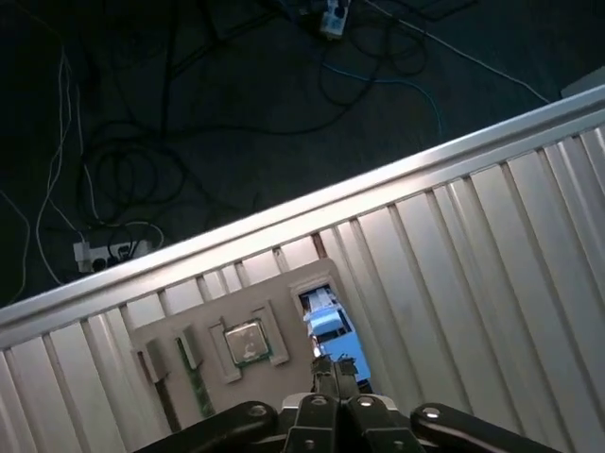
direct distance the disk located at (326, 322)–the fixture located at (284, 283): 6 inches
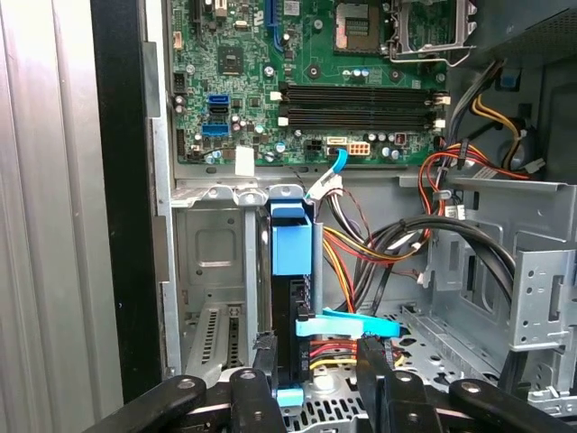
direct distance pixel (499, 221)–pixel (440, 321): 5 inches
